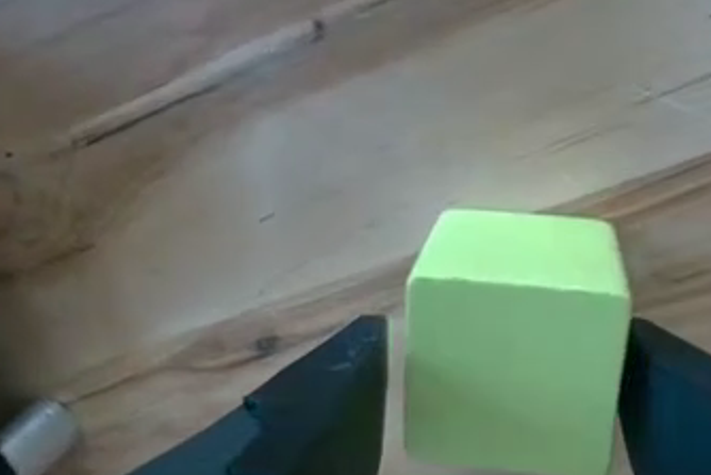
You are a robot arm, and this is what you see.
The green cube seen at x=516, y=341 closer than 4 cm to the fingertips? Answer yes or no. Yes.
